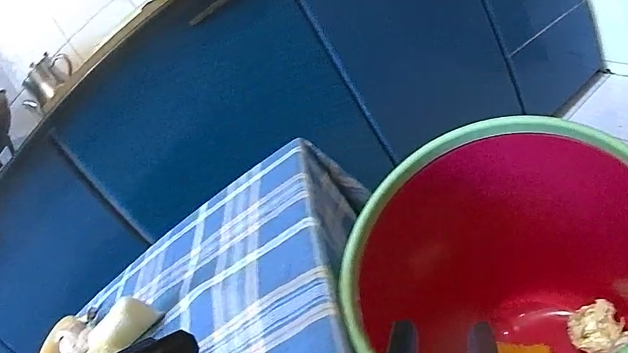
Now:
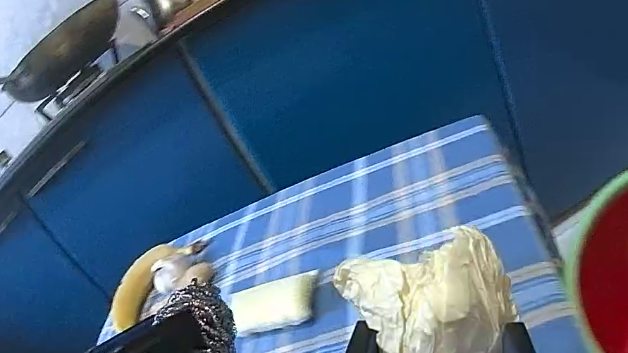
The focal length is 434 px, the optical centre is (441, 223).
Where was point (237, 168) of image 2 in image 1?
[123, 234]
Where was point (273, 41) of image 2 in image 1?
[127, 111]
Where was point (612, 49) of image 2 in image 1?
[467, 38]
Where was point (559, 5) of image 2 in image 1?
[398, 8]
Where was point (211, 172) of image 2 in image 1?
[102, 243]
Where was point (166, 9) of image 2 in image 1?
[51, 97]
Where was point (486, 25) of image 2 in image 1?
[325, 47]
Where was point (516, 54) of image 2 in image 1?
[363, 67]
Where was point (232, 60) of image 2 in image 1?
[96, 137]
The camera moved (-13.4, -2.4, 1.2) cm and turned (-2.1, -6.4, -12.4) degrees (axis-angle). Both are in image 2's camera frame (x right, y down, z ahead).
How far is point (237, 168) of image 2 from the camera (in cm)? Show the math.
In image 1: (123, 234)
Lens distortion: too large to triangulate
Depth by eye ~ 64.1 cm
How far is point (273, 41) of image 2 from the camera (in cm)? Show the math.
In image 1: (127, 111)
Lens distortion: too large to triangulate
Depth by eye ~ 56.9 cm
